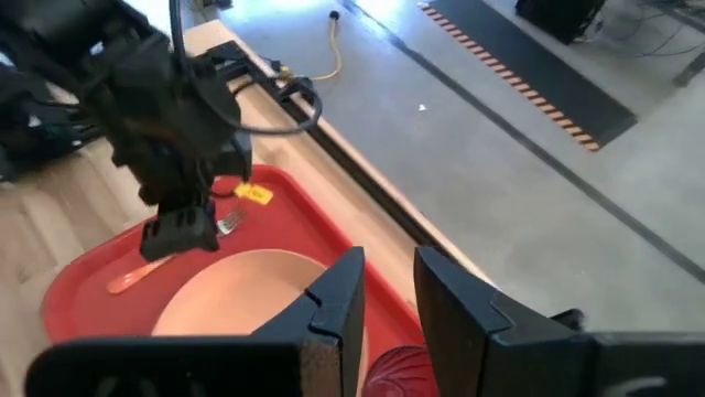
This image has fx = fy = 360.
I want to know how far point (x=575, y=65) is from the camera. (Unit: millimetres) 2235
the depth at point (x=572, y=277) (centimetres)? 146.3
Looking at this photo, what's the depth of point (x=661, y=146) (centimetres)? 192.3
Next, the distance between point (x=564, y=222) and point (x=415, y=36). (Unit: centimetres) 141.6
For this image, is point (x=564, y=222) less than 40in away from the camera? no
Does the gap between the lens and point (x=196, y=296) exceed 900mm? no
